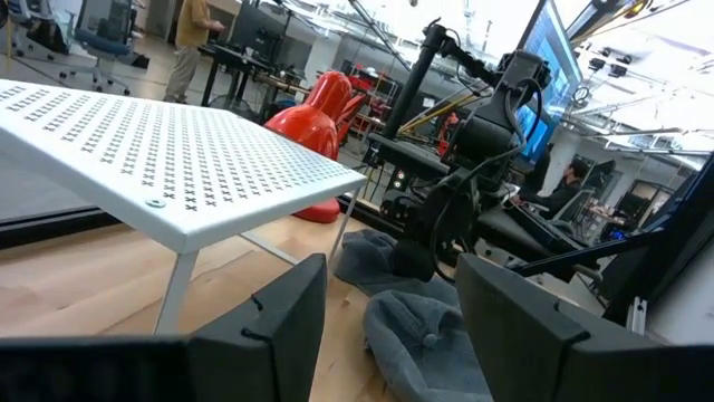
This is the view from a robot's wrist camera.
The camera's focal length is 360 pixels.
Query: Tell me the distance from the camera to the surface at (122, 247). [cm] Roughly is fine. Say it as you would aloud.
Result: Thirty-eight centimetres
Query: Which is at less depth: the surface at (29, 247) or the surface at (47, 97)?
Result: The surface at (47, 97)
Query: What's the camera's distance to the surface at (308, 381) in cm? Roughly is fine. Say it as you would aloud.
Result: Nine centimetres
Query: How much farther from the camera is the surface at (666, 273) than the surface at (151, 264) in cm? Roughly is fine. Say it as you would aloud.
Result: Twenty-nine centimetres
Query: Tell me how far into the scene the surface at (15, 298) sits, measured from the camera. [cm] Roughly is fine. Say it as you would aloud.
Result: Twenty-eight centimetres
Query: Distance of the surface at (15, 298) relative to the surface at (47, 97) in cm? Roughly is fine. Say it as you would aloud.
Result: Sixteen centimetres
